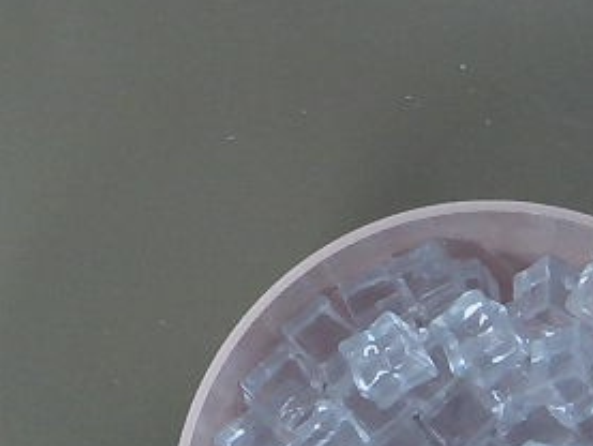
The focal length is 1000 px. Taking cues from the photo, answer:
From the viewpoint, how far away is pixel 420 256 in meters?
0.344

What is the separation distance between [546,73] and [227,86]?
129mm

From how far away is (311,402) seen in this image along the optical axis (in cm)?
34.3

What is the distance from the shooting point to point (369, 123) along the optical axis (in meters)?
0.408

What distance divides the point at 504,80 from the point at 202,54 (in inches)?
4.86

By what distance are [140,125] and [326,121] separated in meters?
0.077

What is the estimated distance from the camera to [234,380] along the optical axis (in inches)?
13.07

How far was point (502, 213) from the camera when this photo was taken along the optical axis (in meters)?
0.329

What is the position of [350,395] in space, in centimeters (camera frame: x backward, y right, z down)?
(-34.3, 1.8, 5.8)

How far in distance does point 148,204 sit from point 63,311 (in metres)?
0.056

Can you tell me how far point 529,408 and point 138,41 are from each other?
21.0cm

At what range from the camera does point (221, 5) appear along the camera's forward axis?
1.343ft

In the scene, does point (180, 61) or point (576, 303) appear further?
point (180, 61)

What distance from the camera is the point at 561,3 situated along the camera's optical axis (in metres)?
0.409

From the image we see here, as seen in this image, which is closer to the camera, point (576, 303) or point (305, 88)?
point (576, 303)

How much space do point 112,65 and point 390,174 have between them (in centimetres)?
12.3

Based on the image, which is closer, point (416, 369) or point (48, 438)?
point (416, 369)

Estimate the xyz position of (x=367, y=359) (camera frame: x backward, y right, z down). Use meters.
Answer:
(-0.342, 0.024, 0.046)

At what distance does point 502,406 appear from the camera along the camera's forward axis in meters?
0.343

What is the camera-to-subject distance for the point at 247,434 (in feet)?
1.116

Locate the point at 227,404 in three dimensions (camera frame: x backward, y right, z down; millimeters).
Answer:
(-333, -23, 60)
